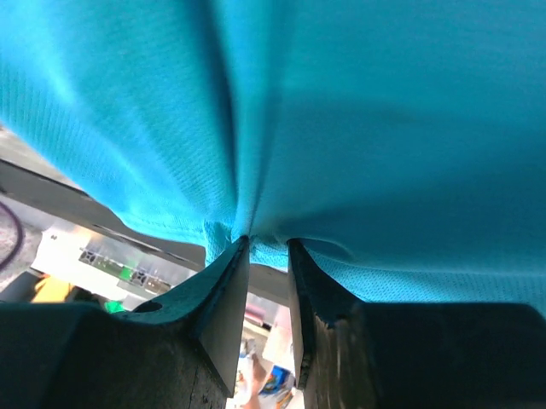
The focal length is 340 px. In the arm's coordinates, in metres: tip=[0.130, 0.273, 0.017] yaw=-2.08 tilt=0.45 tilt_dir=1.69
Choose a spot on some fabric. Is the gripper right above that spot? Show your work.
Fabric: pixel (370, 129)
Going straight down, the gripper lands at: (270, 237)
Gap right in the picture ≈ 0.025 m
Gap up in the picture ≈ 0.066 m
Picture right, in the arm's axes = (cos(yaw), sin(yaw)) = (cos(-2.08), sin(-2.08)) = (-0.487, -0.873)
Picture up, in the arm's axes = (-sin(yaw), cos(yaw)) = (0.873, -0.487)
Move = gap right * picture right + gap up * picture up = 0.025 * (-0.487, -0.873) + 0.066 * (0.873, -0.487) = (0.045, -0.054) m
Goal = tip + move = (0.130, 0.273) + (0.045, -0.054) = (0.175, 0.219) m
Length of the move = sqrt(0.045^2 + (-0.054)^2) = 0.070 m
Lined up (within 0.02 m)? 0.070 >= 0.02, so no
